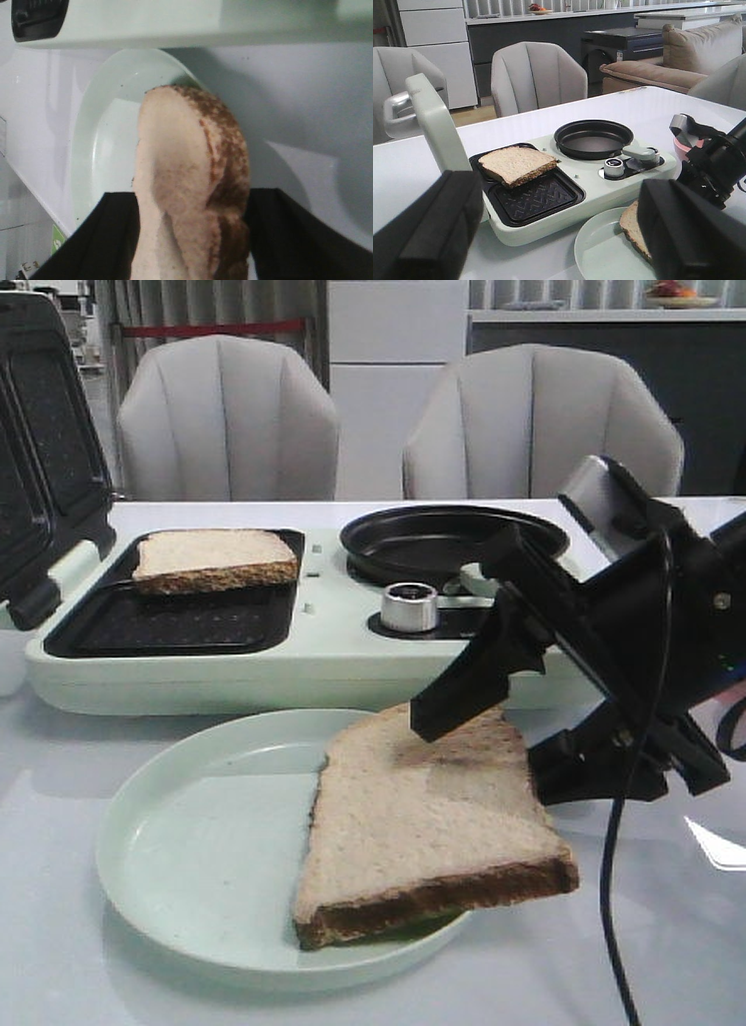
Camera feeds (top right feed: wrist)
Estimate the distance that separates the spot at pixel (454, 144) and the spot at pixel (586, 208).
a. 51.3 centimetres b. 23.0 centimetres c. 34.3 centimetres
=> b
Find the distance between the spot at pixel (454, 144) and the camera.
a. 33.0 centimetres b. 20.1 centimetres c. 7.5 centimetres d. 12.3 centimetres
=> a
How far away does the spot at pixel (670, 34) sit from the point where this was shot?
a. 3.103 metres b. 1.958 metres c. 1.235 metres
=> b
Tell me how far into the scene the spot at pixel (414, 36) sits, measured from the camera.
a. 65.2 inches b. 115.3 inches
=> b
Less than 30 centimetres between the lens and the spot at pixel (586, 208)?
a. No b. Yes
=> a
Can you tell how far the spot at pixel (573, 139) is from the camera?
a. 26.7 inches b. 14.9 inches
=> a
